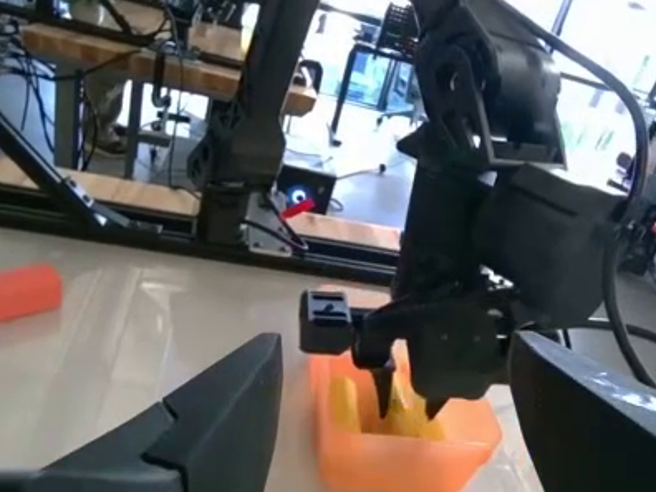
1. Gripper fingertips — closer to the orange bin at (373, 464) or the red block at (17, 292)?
orange bin
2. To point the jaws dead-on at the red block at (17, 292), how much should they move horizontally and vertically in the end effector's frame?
28.7 cm left / 11.5 cm down
